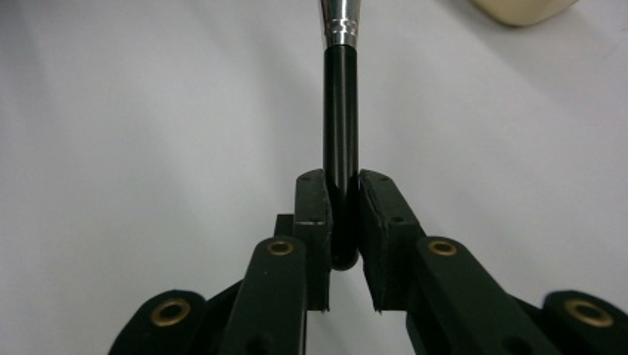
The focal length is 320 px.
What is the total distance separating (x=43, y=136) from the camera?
0.522 feet

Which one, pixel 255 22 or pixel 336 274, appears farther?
pixel 255 22

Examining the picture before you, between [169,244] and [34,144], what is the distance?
8.9 centimetres

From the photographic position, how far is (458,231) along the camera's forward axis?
152 mm

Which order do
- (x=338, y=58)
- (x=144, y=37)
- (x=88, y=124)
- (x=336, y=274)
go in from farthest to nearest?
(x=144, y=37)
(x=88, y=124)
(x=336, y=274)
(x=338, y=58)

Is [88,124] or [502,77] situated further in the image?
[502,77]

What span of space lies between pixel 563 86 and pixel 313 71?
0.530ft

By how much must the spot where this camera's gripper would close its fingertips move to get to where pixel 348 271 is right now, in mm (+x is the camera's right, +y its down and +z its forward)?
(6, 31, 25)

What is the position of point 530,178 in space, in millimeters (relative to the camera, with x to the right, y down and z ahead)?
(116, 0, 170)

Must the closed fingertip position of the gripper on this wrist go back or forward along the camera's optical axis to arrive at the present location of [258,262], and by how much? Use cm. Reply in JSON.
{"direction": "back", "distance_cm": 4.7}

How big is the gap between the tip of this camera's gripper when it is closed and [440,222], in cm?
6.8

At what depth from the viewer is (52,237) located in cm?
13.7

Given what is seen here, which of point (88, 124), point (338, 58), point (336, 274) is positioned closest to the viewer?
point (338, 58)

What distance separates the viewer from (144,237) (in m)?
0.14

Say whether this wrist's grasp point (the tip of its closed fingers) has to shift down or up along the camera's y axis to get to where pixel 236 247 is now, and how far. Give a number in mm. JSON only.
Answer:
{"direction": "down", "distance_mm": 22}

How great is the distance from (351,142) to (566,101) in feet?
0.60

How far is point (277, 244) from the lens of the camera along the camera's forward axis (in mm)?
73

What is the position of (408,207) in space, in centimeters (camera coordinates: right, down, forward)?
(2.4, 0.7, 8.1)

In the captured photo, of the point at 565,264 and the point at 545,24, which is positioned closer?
the point at 565,264

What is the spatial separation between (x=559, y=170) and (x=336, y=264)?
5.93 inches

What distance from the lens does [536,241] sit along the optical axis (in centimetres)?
15.3

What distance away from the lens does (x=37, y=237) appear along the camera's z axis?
0.447 feet

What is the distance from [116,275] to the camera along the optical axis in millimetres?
131

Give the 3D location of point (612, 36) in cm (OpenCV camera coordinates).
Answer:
(21.8, -10.4, 23.3)

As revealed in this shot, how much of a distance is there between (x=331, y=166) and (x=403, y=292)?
0.128 ft

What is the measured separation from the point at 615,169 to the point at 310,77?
178 mm

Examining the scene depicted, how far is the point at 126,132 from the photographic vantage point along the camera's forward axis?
0.16 m
